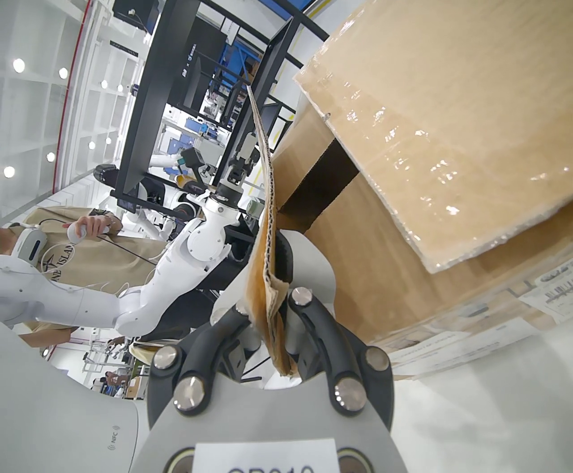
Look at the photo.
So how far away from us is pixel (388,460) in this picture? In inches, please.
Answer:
Roughly 2 inches
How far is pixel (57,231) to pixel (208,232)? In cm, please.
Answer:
Roughly 67 centimeters
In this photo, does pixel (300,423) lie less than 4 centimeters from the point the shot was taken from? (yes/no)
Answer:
No
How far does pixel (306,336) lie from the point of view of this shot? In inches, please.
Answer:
Roughly 3 inches
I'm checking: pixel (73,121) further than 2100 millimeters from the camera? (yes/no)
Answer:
Yes
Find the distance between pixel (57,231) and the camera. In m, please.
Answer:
Roughly 0.71 meters
